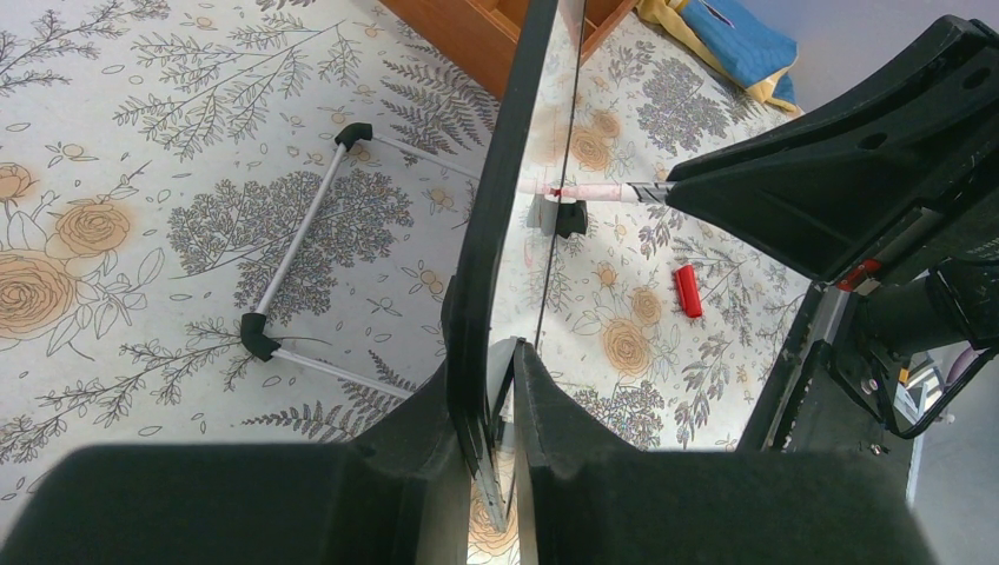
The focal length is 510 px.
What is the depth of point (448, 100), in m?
0.37
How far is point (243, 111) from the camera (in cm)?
29.2
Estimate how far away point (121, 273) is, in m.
0.23
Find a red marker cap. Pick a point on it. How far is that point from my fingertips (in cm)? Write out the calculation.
Where the fingertips would meet: at (494, 352), depth ≈ 14.9 cm
Red marker cap: at (685, 276), depth ≈ 39.2 cm
Forward = object depth − fingertip depth = 39.2 − 14.9 = 24.3 cm
Right of the fingertips ≈ 14.4 cm
Down from the fingertips ≈ -2.8 cm
Total distance = √(forward² + right² + down²) = √(24.3² + 14.4² + (-2.8)²) = 28.4 cm
